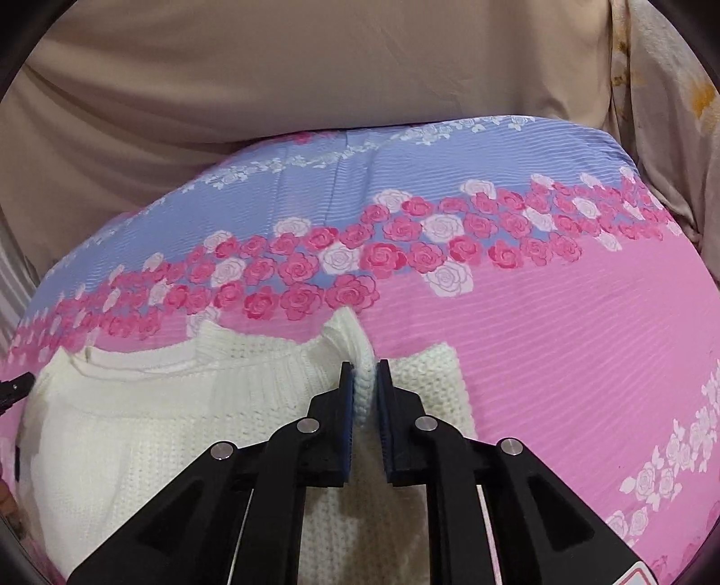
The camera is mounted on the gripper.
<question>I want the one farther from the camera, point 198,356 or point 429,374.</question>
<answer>point 198,356</answer>
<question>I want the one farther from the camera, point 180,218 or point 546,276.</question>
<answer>point 180,218</answer>
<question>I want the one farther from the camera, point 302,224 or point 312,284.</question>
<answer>point 302,224</answer>
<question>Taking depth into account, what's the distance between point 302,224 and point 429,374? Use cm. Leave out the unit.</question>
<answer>19.2</answer>
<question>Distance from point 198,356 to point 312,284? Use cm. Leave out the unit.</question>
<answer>10.0</answer>
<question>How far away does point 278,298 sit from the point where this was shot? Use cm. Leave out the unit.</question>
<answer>20.2</answer>
